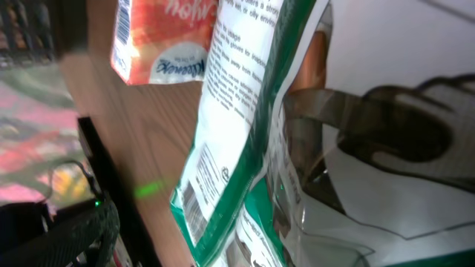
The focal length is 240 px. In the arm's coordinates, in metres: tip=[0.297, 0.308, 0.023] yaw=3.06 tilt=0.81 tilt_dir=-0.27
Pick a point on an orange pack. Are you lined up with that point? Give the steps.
Orange pack: pixel (164, 27)
Spot straight below the gripper: (245, 214)
Error right in the image ~ -0.058 m
Error up in the image ~ 0.076 m
Image right, in the arm's axes = (cos(yaw), sin(yaw)) = (cos(3.06), sin(3.06)) = (-0.997, 0.082)
Image up, in the arm's axes = (-sin(yaw), cos(yaw)) = (-0.082, -0.997)
Move = error right * image right + error up * image up = -0.058 * (-0.997, 0.082) + 0.076 * (-0.082, -0.997) = (0.052, -0.081) m
Target = tip + move = (0.297, 0.308) + (0.052, -0.081) = (0.349, 0.227) m
Distance to move = sqrt(0.052**2 + (-0.081)**2) = 0.096 m
Lined up (within 0.02 m)? 0.096 >= 0.02, so no
